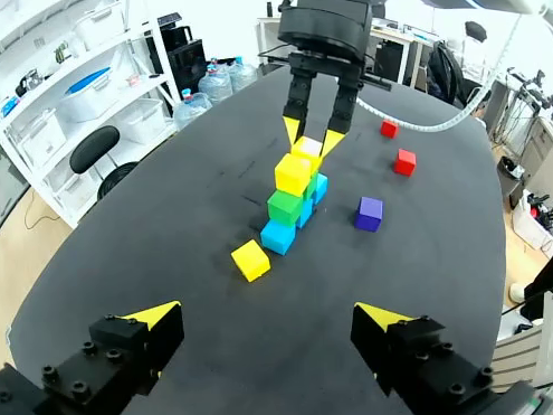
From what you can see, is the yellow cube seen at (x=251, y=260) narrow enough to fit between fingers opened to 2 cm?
No.
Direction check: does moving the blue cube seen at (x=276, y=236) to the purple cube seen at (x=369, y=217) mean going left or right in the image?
Right.
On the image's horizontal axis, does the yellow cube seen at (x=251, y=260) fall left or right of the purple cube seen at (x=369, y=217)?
Left.
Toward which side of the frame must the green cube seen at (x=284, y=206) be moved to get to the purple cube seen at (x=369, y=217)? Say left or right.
Right.
